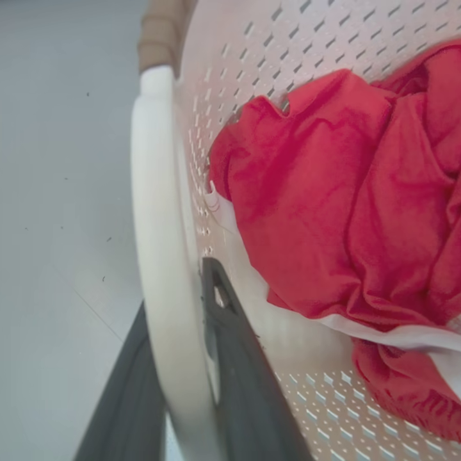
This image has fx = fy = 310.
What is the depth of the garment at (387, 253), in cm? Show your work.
Real size: about 18.3 cm
Opposite edges: (360, 373), (435, 47)
Size in pixels = sqrt((435 - 360)^2 + (373 - 47)^2) = 335 px
Distance from the camera = focal length * real size / size in pixels = 310 * 18.3 / 335 = 16.9 cm
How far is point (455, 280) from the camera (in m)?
0.153
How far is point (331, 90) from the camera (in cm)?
17.9
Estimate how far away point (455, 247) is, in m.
0.154
